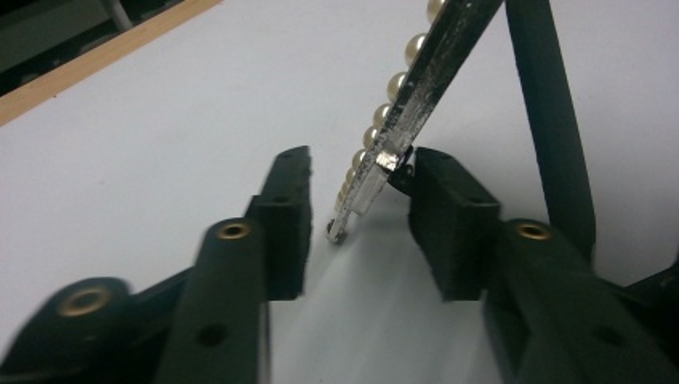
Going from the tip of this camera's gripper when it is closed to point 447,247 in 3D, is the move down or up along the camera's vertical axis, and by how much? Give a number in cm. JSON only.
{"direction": "down", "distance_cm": 1.8}

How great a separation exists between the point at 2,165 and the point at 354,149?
0.786ft

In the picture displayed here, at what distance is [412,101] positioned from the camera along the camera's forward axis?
77mm

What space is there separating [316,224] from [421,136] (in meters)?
0.092

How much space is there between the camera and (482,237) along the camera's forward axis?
80 millimetres

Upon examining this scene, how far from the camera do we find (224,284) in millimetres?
62

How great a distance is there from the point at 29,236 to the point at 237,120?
0.449 ft

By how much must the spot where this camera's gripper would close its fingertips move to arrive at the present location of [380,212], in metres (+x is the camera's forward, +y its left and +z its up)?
(0.077, -0.017, -0.015)

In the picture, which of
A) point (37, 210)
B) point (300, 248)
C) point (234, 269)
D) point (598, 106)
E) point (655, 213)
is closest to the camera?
point (234, 269)

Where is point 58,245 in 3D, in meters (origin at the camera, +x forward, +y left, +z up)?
(0.186, 0.152, -0.029)

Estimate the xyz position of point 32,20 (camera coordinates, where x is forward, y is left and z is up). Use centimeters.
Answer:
(133.1, 118.1, 66.4)

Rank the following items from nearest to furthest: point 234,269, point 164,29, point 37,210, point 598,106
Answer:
point 234,269
point 37,210
point 598,106
point 164,29

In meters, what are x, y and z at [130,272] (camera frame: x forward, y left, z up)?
(0.172, 0.104, -0.040)

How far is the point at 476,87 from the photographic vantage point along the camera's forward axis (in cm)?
25.3

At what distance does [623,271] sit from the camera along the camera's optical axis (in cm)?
15.3

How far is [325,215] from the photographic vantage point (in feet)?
0.609

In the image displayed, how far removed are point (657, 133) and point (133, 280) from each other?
304 mm

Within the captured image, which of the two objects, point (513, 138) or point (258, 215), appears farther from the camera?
point (513, 138)

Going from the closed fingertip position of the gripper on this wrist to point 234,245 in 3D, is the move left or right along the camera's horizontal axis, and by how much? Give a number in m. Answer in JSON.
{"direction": "left", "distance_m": 0.026}

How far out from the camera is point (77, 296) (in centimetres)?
6.1

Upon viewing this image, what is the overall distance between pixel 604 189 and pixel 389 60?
18.0 cm

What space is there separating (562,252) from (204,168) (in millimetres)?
199

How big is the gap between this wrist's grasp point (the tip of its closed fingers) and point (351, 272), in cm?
7.0

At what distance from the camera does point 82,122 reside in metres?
0.261

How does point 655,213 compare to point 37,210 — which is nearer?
point 655,213

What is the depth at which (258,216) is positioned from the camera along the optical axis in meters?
0.082

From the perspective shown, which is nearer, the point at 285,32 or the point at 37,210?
the point at 37,210
